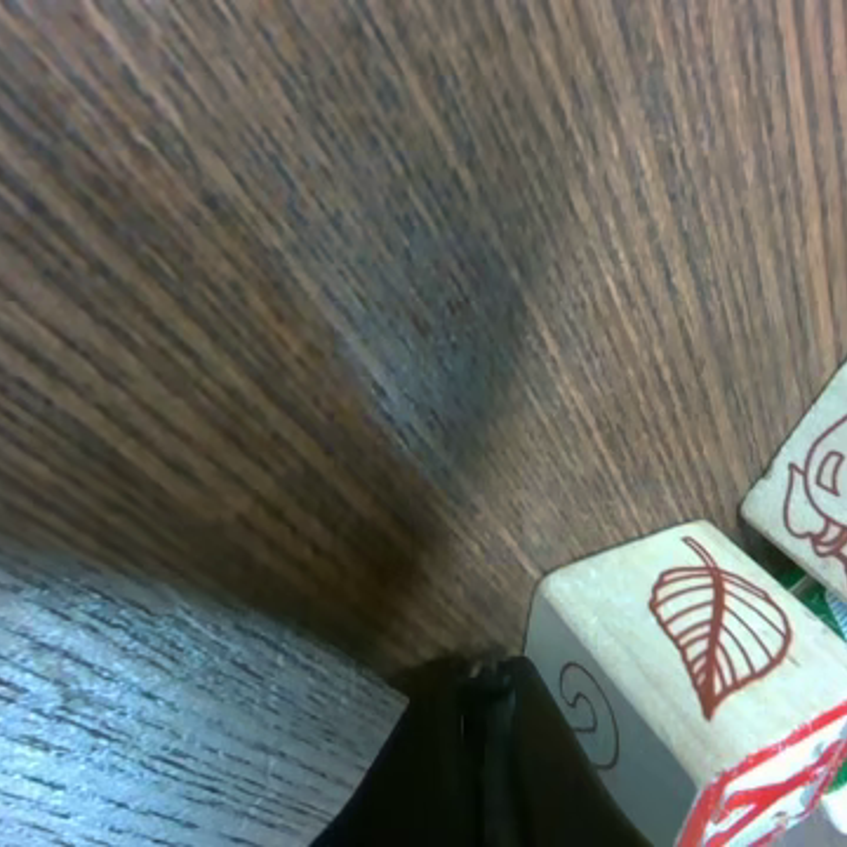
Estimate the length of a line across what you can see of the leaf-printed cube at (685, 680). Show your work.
Real span: about 4.2 cm
Opposite edges: (569, 564), (810, 806)
Span in the image = sqrt((810 - 569)^2 + (806 - 564)^2) = 342 px
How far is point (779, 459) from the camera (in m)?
0.106
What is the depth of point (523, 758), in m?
0.066
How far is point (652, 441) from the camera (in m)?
0.090
